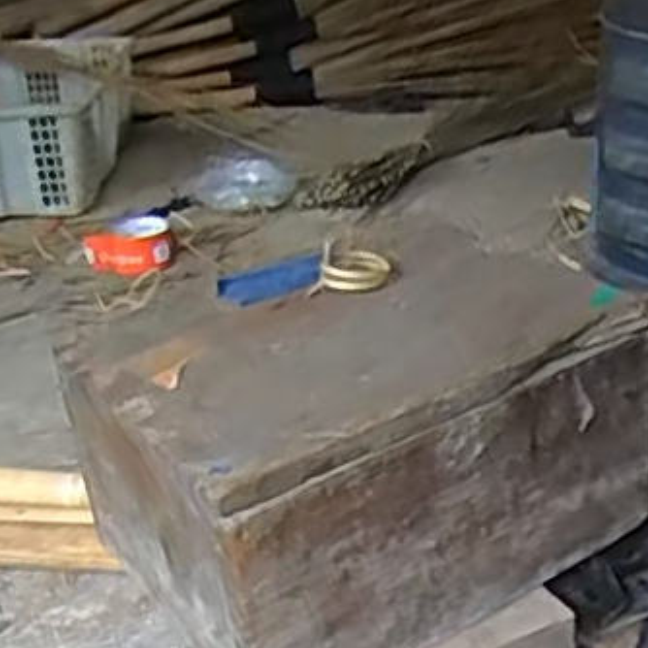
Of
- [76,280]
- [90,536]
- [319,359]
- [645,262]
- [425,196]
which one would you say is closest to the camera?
[319,359]

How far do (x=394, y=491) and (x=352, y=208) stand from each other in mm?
866

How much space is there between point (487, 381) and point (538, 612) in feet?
0.52

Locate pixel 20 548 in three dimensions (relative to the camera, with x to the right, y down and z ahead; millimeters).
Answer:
(-216, 159, 785)

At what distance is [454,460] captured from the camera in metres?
0.61

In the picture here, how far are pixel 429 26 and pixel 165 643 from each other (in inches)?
58.60

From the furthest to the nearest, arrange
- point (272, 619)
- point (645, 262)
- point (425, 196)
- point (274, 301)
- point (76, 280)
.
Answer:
point (425, 196)
point (76, 280)
point (645, 262)
point (274, 301)
point (272, 619)

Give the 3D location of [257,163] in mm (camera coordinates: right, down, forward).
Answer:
(-90, -216, 1512)

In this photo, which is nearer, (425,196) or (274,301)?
(274,301)

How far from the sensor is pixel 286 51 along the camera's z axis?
79.32 inches

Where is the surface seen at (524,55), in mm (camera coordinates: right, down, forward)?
(348, -465, 1947)

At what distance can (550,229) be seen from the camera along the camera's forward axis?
4.364 ft

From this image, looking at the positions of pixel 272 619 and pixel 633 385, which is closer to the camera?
pixel 272 619

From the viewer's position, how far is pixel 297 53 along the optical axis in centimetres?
200.0

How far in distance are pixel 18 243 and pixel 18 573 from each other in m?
0.68

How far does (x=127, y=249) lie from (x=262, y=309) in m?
0.63

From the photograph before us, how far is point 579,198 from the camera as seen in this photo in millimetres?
1354

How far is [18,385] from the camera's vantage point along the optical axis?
105.9 centimetres

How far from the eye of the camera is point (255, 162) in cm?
151.7

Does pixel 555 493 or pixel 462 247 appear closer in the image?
pixel 555 493

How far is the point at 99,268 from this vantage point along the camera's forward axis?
4.240 ft

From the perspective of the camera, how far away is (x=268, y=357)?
0.64m
